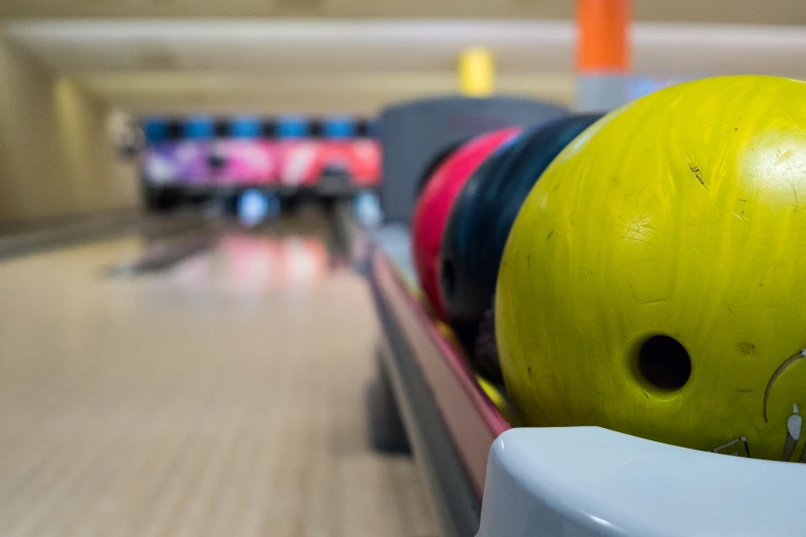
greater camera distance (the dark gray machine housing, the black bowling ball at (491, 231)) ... dark gray machine housing
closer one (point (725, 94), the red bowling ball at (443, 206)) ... point (725, 94)
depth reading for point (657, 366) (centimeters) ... 85.9
